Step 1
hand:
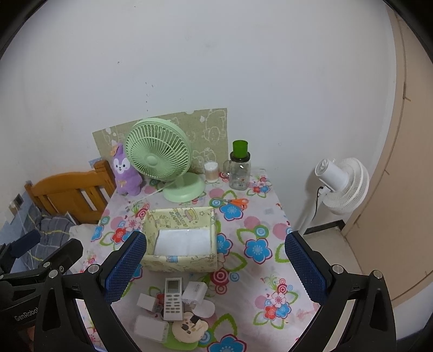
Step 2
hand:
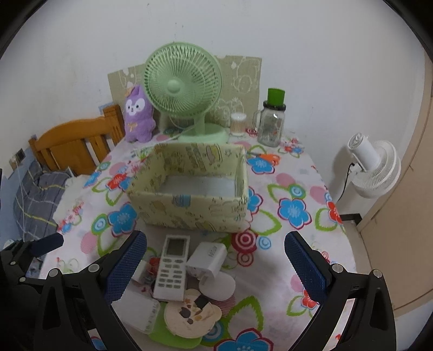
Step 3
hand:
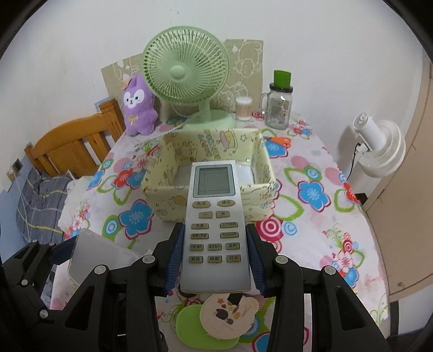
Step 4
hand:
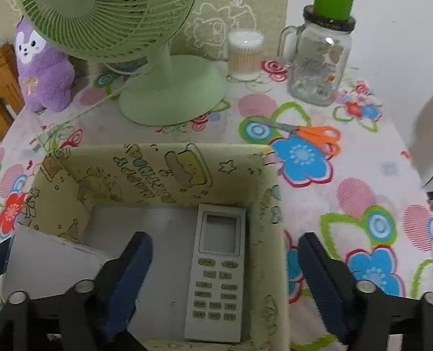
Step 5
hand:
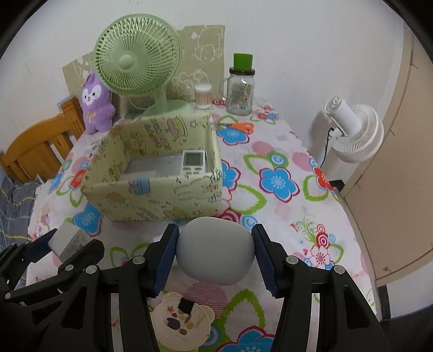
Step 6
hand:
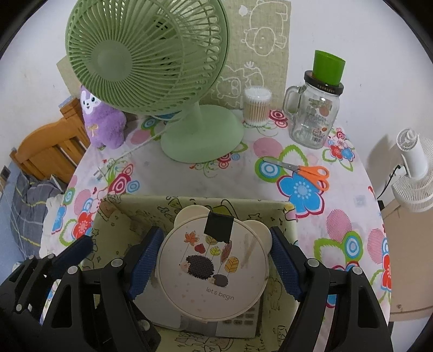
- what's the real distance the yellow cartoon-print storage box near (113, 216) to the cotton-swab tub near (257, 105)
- 30.0 cm.
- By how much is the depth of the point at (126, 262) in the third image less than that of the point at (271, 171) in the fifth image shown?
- 21.3 cm.
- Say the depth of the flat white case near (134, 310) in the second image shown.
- 16.1 cm.
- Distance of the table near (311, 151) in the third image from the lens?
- 40.3 cm.
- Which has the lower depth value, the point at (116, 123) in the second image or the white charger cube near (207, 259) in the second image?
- The white charger cube near (207, 259) in the second image.
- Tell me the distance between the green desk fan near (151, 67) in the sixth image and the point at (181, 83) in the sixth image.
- 3.6 cm.
